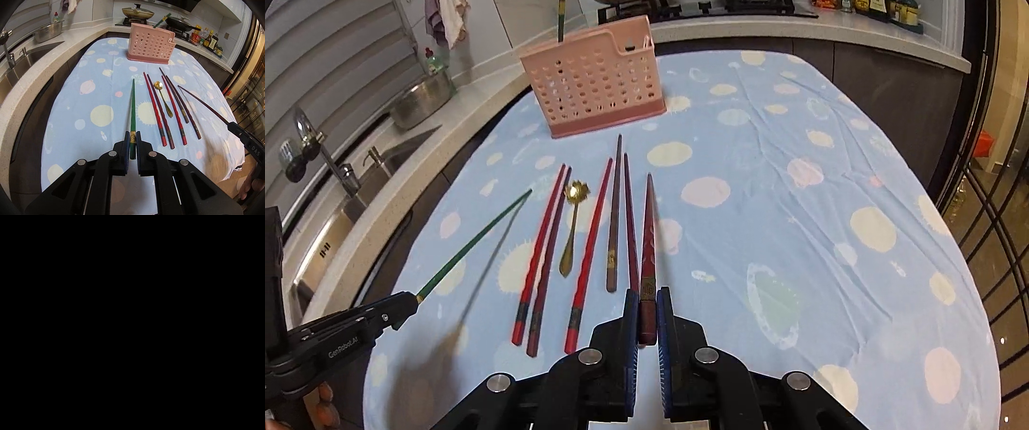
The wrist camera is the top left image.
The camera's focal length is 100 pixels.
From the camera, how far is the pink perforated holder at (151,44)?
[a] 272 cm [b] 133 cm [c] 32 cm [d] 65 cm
[c] 32 cm
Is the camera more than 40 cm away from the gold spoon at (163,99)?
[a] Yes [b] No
[b] No
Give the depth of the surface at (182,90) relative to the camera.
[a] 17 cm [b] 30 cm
[b] 30 cm
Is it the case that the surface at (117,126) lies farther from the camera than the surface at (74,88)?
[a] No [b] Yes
[a] No
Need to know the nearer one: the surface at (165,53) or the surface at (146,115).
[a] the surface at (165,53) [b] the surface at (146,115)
[b] the surface at (146,115)
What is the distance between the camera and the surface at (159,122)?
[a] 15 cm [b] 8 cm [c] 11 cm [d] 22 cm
[d] 22 cm
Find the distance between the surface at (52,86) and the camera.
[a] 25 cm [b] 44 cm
[a] 25 cm
